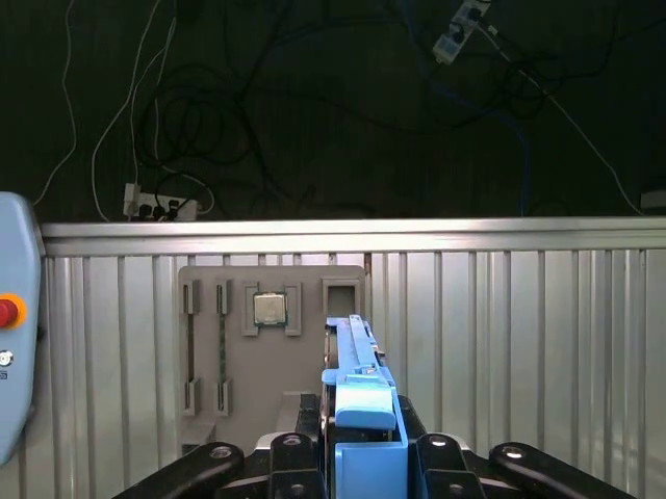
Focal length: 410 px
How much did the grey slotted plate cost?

The photo can't tell me what the plate cost.

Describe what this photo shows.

A blue and black gripper reaches over a ribbed metal table, where a grey plate with slots holds a small square metal-topped chip. Part of a light blue device with a red button is at the left edge. Beyond the table is a dark area with loose cables and power strips.

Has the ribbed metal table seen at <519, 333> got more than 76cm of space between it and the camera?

no

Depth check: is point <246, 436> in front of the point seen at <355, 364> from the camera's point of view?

no

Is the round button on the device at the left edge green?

No, it's red.

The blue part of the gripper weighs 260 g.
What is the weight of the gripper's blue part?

260 g

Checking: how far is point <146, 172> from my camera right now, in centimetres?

I'd say 129.4cm.

